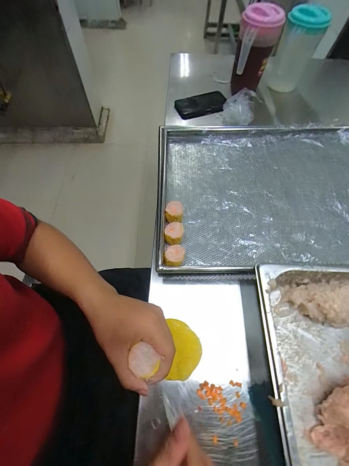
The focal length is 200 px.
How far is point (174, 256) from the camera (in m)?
0.362
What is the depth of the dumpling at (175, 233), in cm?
40.1
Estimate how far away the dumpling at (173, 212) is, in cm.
42.3
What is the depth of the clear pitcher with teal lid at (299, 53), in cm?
63.1
